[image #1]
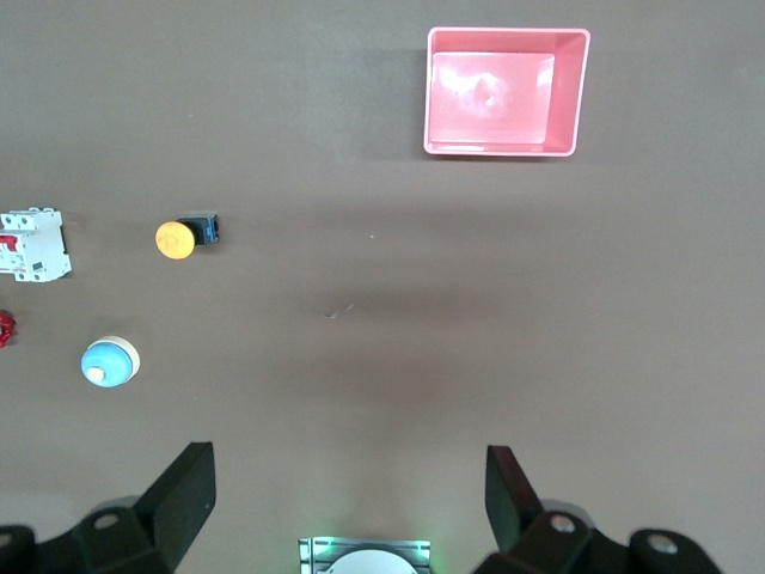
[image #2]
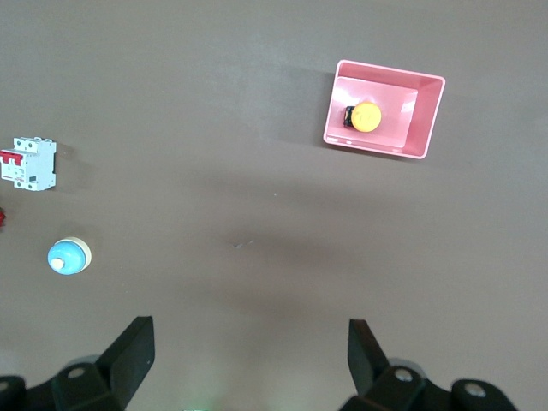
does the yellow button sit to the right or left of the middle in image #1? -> left
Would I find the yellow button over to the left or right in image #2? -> right
